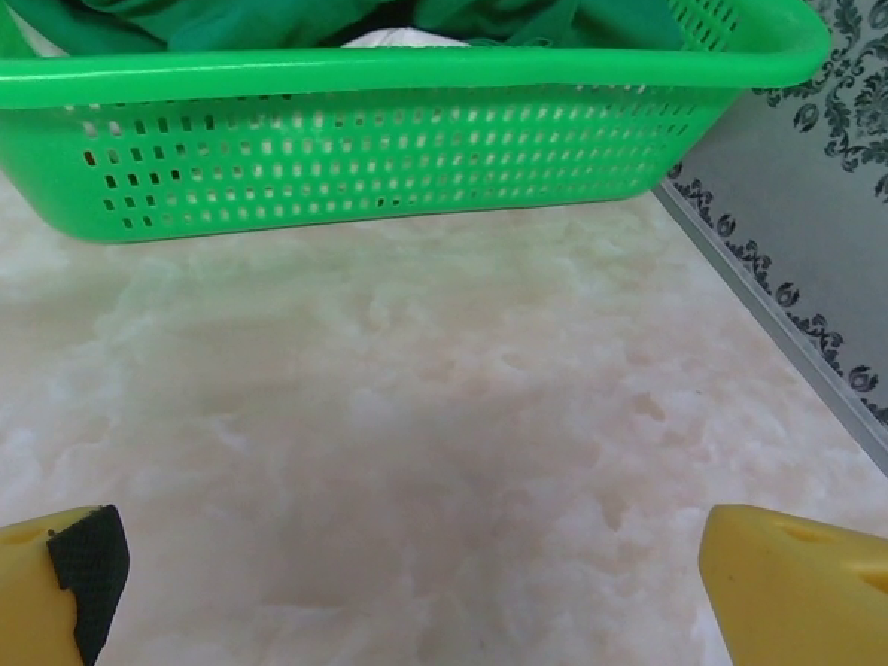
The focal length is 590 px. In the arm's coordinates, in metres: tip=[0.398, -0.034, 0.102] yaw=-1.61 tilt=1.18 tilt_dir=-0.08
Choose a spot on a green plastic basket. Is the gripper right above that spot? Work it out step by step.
Green plastic basket: at (382, 145)
Where the gripper would land: (377, 661)
Gap right in the picture ≈ -0.007 m
Gap up in the picture ≈ 0.161 m
Picture right, in the arm's axes = (cos(yaw), sin(yaw)) = (cos(-1.61), sin(-1.61)) = (-0.039, -0.999)
Picture up, in the arm's axes = (-sin(yaw), cos(yaw)) = (0.999, -0.039)
Move = gap right × picture right + gap up × picture up = -0.007 × (-0.039, -0.999) + 0.161 × (0.999, -0.039) = (0.161, 0.001) m
New position = tip + move = (0.398, -0.034) + (0.161, 0.001) = (0.559, -0.033) m
Distance to move = √(0.161² + 0.001²) = 0.161 m
Lined up (within 0.02 m)? 0.161 ≥ 0.02, so no
